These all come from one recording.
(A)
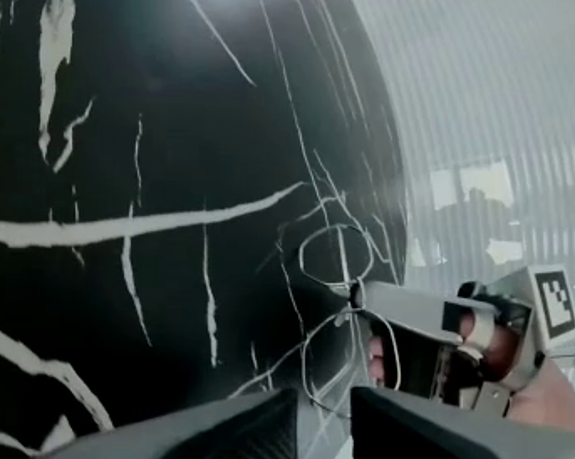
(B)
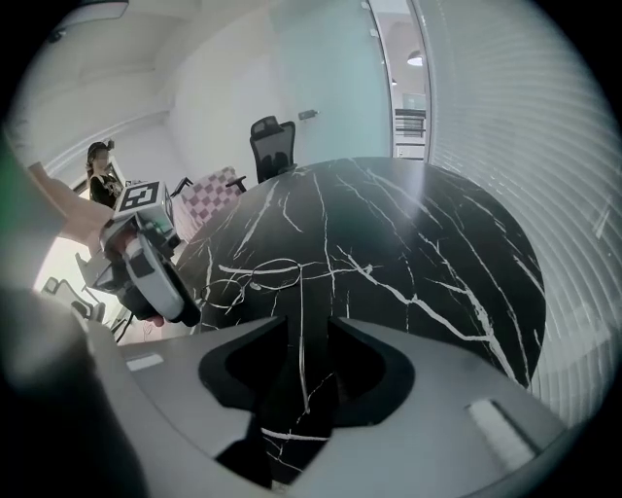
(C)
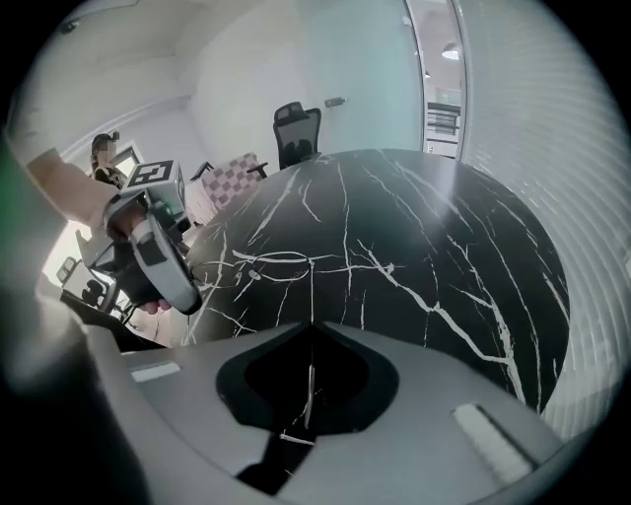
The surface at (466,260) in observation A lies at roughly 48 cm from the camera.
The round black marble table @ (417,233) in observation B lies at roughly 19 cm from the camera.
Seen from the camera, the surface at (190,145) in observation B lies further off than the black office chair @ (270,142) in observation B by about 38 cm.
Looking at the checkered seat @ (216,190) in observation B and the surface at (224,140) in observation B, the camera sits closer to the checkered seat @ (216,190) in observation B.
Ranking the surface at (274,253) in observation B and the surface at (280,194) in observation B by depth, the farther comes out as the surface at (280,194) in observation B.
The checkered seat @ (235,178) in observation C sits 118 cm from the camera.
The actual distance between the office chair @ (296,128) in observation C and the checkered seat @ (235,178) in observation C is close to 74 cm.
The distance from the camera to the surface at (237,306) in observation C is 16 cm.
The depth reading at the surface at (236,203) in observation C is 41 cm.
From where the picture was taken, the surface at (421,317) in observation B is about 11 cm away.
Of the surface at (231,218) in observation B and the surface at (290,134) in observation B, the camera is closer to the surface at (231,218) in observation B.
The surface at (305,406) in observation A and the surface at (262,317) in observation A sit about 8 cm from each other.
